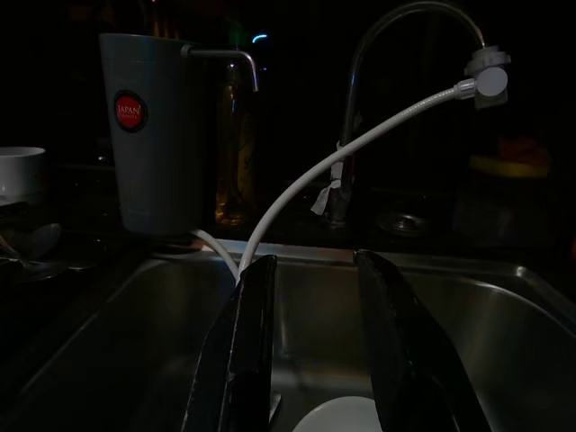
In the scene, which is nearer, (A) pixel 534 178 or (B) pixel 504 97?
(B) pixel 504 97

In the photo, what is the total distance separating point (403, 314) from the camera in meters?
0.073

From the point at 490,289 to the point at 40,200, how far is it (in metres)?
0.634

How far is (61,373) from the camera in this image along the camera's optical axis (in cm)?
30.3

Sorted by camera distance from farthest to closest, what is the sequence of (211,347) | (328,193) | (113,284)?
(328,193)
(113,284)
(211,347)

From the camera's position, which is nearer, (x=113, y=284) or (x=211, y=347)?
(x=211, y=347)

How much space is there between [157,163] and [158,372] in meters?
0.273

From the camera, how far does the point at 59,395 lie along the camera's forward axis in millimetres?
300

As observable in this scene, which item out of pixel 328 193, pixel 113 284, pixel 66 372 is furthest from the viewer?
pixel 328 193

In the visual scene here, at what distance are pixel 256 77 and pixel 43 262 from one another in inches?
11.39

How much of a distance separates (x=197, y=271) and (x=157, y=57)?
0.875 feet

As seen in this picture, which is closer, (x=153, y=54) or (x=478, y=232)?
(x=153, y=54)

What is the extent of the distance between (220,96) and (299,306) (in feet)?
0.980

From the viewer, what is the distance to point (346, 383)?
516mm

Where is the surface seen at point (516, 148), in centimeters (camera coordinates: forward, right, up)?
(47.8, 29.8, 7.7)

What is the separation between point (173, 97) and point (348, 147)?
213mm

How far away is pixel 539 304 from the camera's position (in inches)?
16.90

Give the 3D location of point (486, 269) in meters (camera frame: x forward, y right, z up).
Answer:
(0.488, 0.265, -0.083)

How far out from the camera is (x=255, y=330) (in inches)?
2.76

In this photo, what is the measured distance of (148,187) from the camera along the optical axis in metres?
0.456

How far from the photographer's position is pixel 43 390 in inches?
11.09

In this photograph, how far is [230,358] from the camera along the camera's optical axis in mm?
65

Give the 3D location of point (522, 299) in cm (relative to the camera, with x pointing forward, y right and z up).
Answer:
(44.4, 28.5, -11.2)
